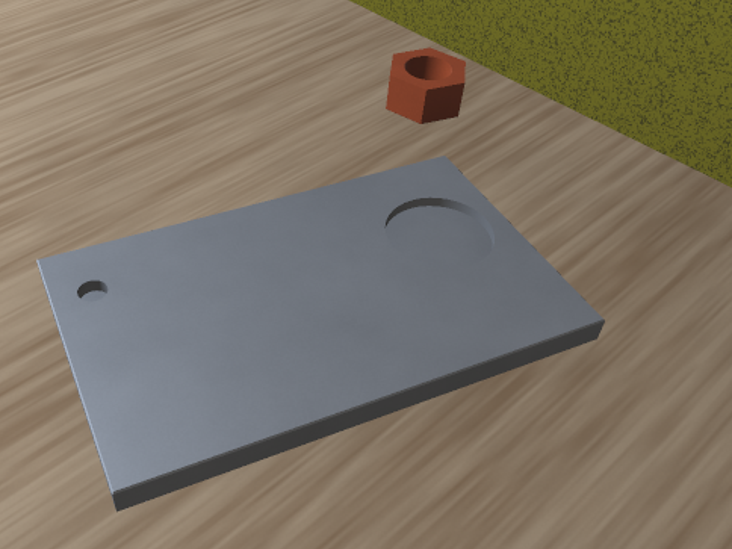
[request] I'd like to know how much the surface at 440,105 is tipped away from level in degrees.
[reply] 90
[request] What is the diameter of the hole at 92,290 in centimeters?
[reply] 1
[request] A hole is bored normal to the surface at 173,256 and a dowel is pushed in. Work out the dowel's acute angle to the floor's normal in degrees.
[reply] 0
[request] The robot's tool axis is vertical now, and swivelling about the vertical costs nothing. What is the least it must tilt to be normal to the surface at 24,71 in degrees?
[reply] 0
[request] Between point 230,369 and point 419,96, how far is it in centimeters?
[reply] 17
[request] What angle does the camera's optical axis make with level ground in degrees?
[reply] 43
